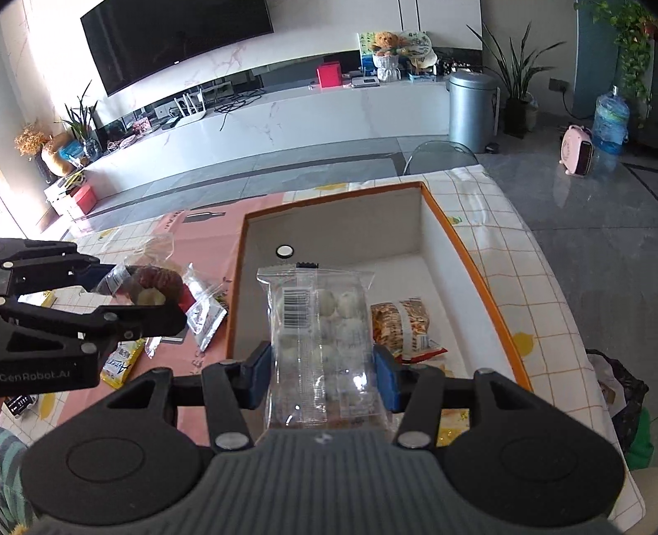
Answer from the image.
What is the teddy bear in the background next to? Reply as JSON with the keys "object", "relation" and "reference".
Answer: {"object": "teddy bear", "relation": "next to", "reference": "colourful picture board"}
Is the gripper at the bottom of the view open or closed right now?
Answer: Open, around a clear packet
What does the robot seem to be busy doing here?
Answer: It seems to be moving packaged snacks into or out of an open box on a table.
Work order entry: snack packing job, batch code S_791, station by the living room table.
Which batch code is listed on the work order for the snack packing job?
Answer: The batch code listed for the snack packing job is S_791.
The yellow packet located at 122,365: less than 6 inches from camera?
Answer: nope
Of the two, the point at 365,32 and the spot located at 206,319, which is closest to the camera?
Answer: the spot located at 206,319
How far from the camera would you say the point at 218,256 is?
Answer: 18.9 inches
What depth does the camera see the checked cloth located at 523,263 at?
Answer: 14.7 inches
